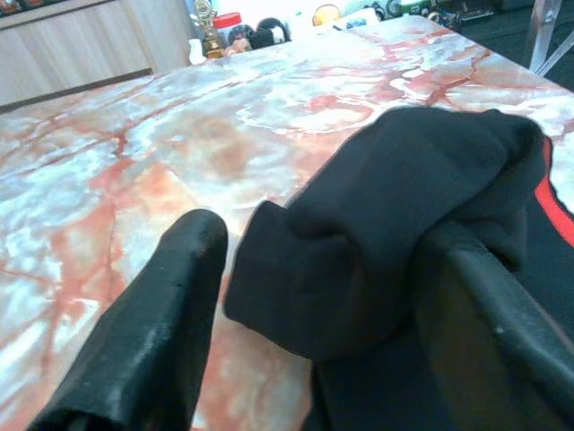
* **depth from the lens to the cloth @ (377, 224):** 0.087 metres
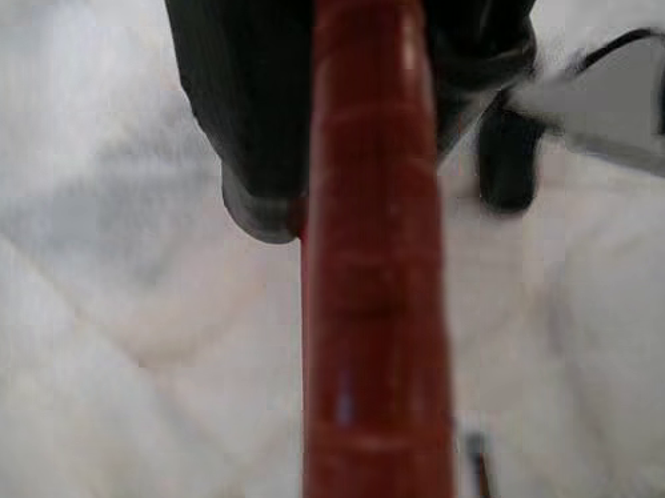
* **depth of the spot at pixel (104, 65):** 0.562 metres
